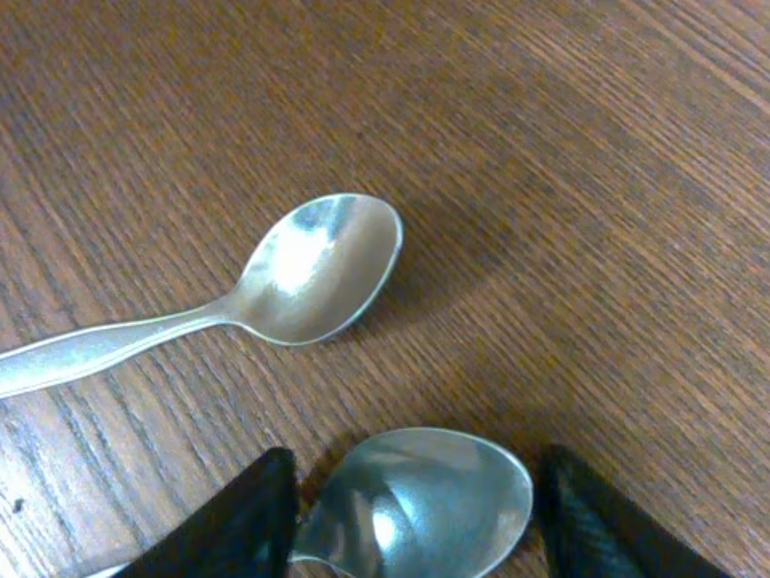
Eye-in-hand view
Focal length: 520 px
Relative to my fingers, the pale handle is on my left.
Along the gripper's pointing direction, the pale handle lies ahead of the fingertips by 2.1 cm.
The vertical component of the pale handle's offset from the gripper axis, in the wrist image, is 1.1 cm up.
